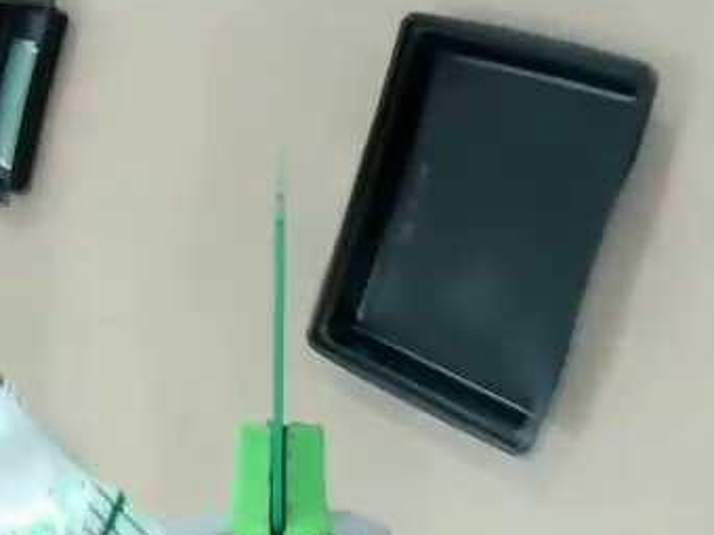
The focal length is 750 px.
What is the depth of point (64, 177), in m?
0.622
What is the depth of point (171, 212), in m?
0.531
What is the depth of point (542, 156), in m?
0.354
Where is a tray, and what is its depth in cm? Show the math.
Pixel: (507, 131)
Edges: (423, 407), (535, 35)
Apparent span = sqrt((535 - 423)^2 + (407 - 35)^2) = 388 px
Physical span: about 18.8 cm
Depth = focal length * physical span / apparent span = 750 * 18.8 / 388 = 36.3 cm
